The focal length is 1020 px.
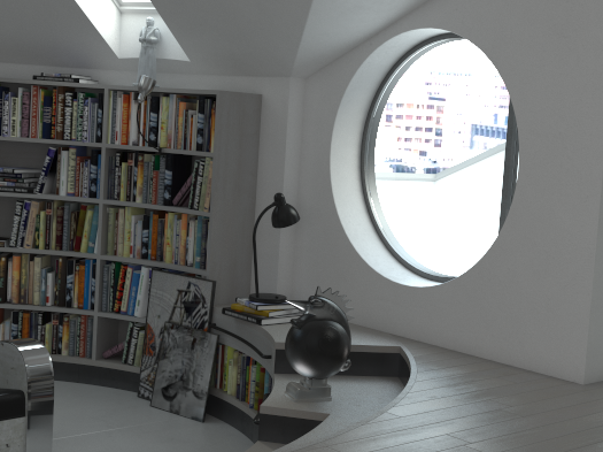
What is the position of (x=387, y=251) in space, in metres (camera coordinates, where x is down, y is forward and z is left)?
(0.16, 6.31, -0.54)

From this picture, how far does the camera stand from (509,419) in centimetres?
424

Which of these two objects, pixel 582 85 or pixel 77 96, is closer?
pixel 582 85

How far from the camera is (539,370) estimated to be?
16.9ft

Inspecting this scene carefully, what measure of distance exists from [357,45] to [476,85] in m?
29.7

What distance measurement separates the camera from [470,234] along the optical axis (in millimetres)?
25227

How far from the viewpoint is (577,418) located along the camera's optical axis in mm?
4316

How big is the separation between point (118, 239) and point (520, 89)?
10.1ft

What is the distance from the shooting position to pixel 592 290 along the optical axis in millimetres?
4898

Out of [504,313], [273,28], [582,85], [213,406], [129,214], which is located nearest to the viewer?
[582,85]

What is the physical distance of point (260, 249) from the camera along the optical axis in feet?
21.9

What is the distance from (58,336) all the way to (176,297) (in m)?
1.08

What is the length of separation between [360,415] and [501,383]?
0.70 m

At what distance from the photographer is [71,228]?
7124 mm

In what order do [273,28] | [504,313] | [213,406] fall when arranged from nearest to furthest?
[504,313], [273,28], [213,406]

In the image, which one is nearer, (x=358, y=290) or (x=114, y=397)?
(x=358, y=290)

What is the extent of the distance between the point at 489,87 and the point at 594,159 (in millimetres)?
30891

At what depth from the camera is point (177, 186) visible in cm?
685

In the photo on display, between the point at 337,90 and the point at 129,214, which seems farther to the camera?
the point at 129,214

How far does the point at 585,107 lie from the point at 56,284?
3933 millimetres

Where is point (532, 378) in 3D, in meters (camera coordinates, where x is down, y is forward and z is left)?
(0.76, 5.00, -1.15)

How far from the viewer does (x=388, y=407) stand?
431 centimetres

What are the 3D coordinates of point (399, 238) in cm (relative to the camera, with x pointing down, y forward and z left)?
(32, 2547, -246)
